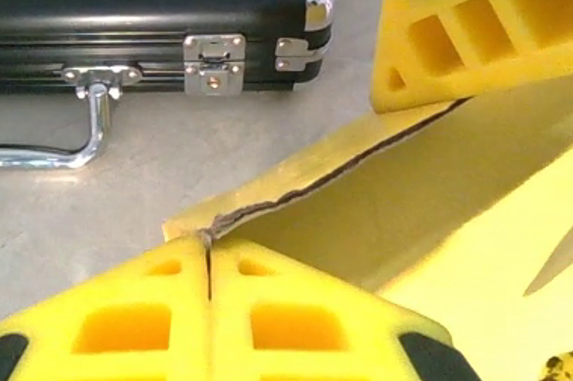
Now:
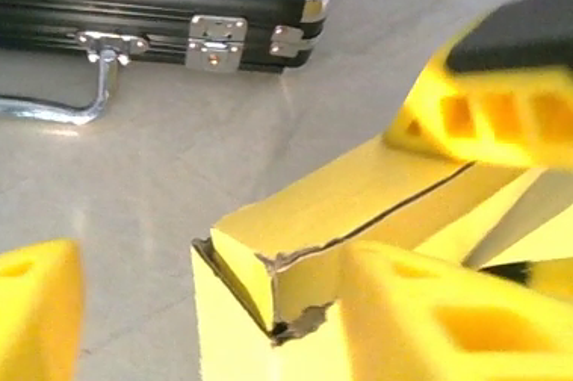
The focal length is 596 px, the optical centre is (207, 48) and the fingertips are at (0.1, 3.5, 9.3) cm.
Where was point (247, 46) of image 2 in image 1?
[248, 64]
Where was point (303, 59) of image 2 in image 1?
[313, 72]
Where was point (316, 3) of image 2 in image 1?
[319, 9]
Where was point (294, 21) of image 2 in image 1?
[297, 32]
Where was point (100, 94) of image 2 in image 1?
[93, 133]
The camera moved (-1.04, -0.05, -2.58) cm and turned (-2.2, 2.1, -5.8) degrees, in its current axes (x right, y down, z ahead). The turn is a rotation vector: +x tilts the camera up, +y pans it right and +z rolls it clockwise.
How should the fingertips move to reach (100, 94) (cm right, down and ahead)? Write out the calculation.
In image 1: (93, 133)
Lens distortion: small
With the camera's turn undone = (93, 133) rotated by (2.2, -2.1, 5.8) degrees = (64, 97)
Parallax in x = 64 - 100 = -36 px
Pixels from centre = 64 - 207 = -143 px
Depth = (focal length · move right - pixels from centre · move ahead) / parallax = (596 · (-1.04) - (-143) · (-2.58)) / (-36) = (-619.84 - 368.94) / (-36) = -988.78 / (-36) = 27.5 cm
Right of the camera = (x - centre x) · depth / focal length = (100 - 207) · 27.5 / 596 = -4.9 cm
Down from the camera = (y - centre y) · depth / focal length = (94 - 48) · 27.5 / 596 = 2.1 cm
From the fingertips = (right, down, depth) - fingertips = (-4.9, 2.1, 27.5) - (0.1, 3.5, 9.3) = (-5.0, -1.4, 18.2) cm
If I closed now, would that point be between the fingertips? no
